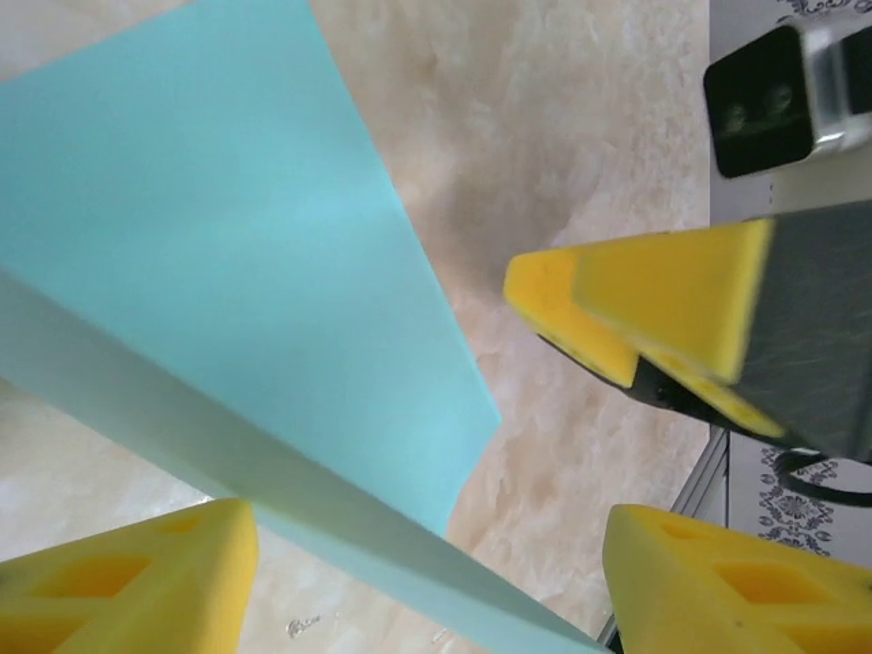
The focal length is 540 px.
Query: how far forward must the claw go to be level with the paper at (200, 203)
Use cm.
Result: 6.4 centimetres along the approach axis.
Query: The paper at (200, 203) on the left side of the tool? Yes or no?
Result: Yes
